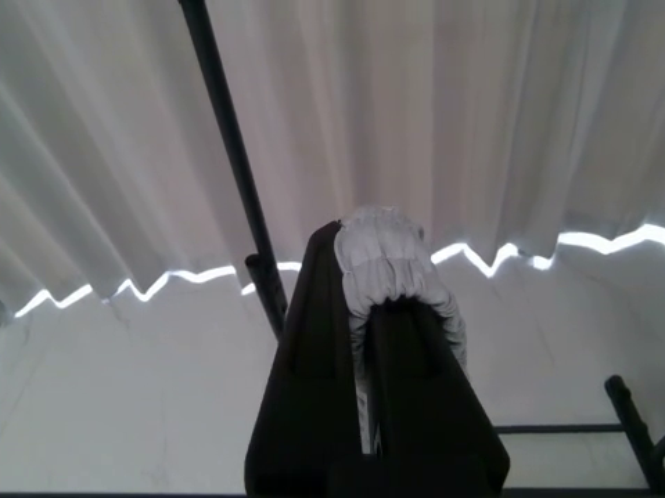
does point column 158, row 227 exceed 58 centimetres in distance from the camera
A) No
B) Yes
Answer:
B) Yes
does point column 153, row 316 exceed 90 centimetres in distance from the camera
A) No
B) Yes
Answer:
B) Yes
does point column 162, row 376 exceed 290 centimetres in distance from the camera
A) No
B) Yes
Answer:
A) No
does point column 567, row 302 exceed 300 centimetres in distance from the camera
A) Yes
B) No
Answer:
B) No
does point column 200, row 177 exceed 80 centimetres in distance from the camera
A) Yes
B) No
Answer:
A) Yes
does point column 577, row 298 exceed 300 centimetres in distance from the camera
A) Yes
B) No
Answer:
B) No
